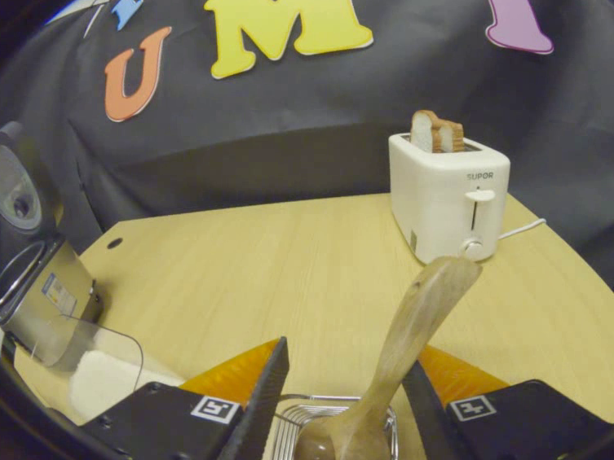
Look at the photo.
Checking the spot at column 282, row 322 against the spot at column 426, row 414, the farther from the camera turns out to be the spot at column 282, row 322.
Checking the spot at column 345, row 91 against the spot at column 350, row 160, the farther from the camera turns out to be the spot at column 350, row 160.
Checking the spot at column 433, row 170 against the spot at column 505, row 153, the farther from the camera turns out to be the spot at column 505, row 153.
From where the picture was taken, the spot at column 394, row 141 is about 36 centimetres away.
